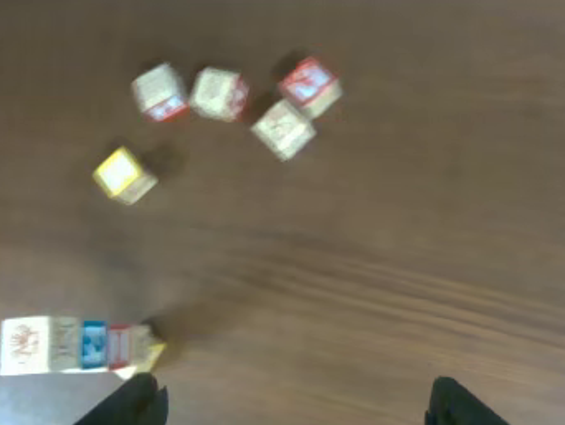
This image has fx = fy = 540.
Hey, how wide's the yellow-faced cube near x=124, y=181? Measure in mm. 40 millimeters
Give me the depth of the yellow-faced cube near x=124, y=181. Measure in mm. That's 432 millimeters.
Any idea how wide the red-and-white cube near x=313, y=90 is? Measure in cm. I'd estimate 3.9 centimeters.
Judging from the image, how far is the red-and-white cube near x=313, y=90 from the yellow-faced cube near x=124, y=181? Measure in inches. It comes to 6.6 inches.
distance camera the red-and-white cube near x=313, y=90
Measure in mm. It's roughly 415 millimeters from the lens.
